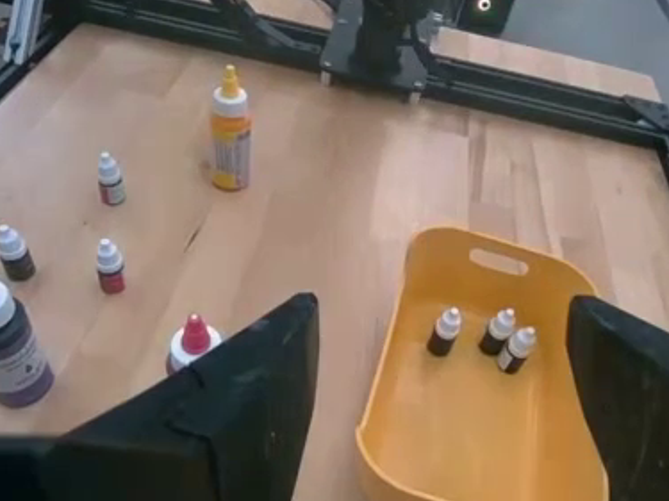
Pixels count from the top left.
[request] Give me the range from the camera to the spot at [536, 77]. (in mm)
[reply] Looks like 745 mm.
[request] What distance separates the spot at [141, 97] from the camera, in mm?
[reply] It's 617 mm away.
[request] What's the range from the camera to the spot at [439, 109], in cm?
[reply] Roughly 68 cm from the viewpoint.
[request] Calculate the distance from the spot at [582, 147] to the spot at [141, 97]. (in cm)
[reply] Best guess: 51 cm.
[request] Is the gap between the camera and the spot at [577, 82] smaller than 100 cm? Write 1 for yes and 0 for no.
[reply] 1
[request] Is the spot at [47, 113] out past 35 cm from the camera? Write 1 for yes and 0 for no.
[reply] 1
